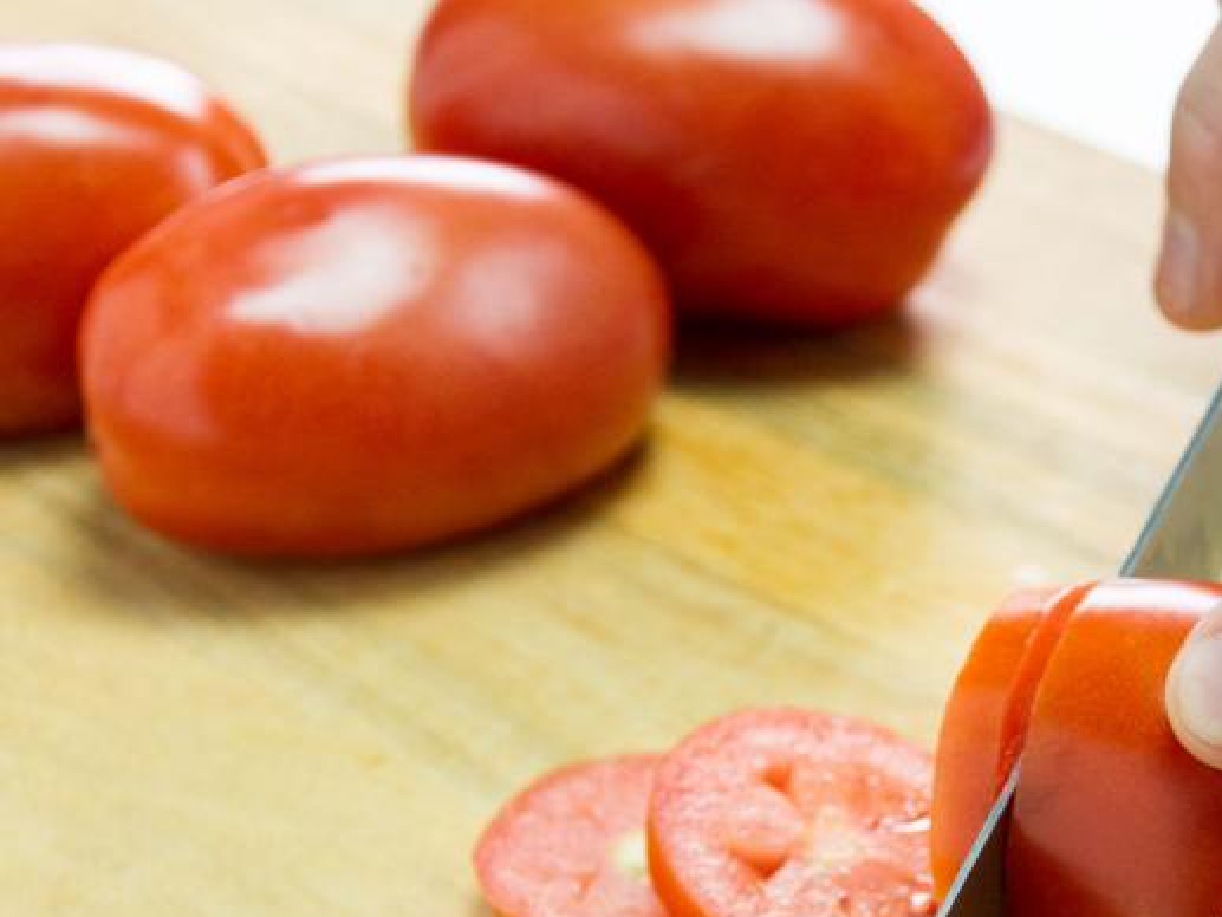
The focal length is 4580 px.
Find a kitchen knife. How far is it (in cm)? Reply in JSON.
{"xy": [1220, 495], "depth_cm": 51.9}
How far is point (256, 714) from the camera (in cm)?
52.6
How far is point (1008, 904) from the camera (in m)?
0.471
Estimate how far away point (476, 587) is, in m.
0.550
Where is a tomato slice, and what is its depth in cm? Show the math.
Pixel: (991, 717)
Endpoints: (937, 885), (1041, 587)
Span in pixels = √((1041 − 937)² + (885 − 587)²) = 316 px
Physical span ≈ 3.3 cm
Depth = focal length × physical span / span in pixels = 4580 × 3.3 / 316 = 47.8 cm
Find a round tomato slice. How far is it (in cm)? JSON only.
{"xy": [795, 854], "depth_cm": 49.1}
